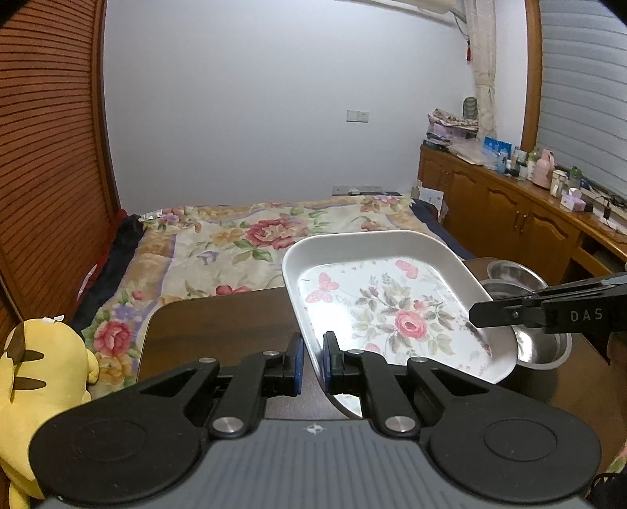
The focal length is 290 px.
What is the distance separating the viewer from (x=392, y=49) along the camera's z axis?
5.329 ft

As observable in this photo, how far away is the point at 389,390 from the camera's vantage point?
2.81 inches

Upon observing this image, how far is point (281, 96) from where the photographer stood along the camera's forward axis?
1696 mm

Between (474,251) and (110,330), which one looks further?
(474,251)

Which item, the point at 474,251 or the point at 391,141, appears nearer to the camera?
the point at 474,251

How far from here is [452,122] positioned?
1757 mm

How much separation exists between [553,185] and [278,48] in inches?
73.89

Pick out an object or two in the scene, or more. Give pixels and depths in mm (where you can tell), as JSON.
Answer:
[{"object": "yellow plush toy", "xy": [39, 376]}, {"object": "dark wooden table", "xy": [220, 325], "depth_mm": 366}, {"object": "flowered bed", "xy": [235, 243], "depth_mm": 1076}]

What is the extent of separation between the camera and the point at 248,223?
121.8 centimetres

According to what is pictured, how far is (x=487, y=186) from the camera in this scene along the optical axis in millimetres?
1472

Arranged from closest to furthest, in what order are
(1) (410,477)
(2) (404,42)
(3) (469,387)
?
(1) (410,477) < (3) (469,387) < (2) (404,42)

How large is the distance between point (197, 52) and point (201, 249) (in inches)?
56.51

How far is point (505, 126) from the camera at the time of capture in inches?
61.83

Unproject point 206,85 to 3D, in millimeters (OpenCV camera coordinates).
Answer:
(-729, -1223, 1519)

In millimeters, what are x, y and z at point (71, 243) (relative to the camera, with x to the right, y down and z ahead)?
(-775, -89, 671)

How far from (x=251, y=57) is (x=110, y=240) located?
57.35 inches

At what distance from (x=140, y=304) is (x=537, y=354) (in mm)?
903

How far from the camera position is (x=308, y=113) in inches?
70.79
